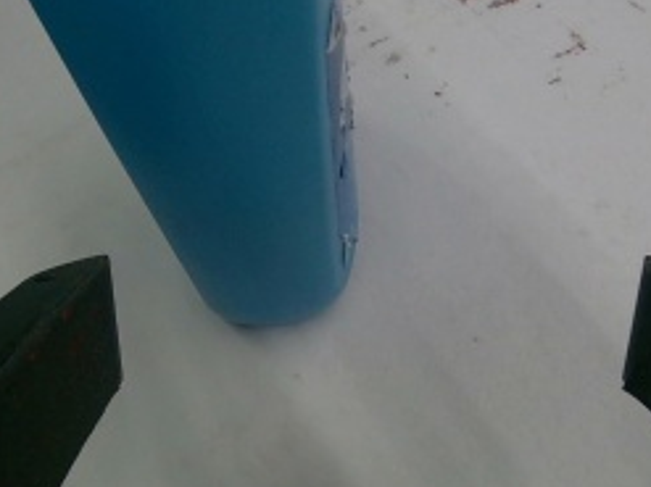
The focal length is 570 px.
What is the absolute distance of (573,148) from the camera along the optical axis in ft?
0.611

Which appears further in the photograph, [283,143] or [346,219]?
[346,219]

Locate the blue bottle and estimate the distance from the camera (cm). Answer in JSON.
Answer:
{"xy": [209, 117], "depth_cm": 8.4}

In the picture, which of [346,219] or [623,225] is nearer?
[346,219]

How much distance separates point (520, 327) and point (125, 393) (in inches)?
4.34

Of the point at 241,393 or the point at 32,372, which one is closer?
the point at 32,372

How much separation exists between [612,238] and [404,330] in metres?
0.069

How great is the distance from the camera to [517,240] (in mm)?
171

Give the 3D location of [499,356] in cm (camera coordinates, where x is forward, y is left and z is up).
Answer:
(15.5, -4.7, -3.1)

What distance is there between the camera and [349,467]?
0.471 feet

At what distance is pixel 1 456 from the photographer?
62 mm

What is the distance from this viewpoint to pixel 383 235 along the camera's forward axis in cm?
17.5

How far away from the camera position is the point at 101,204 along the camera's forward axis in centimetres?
18.5

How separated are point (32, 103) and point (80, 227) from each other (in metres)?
0.060

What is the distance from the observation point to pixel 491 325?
0.160 m

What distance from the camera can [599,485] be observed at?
0.139 metres

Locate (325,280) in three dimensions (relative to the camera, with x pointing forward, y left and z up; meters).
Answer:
(0.138, 0.000, -0.009)

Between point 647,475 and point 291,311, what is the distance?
0.314 feet
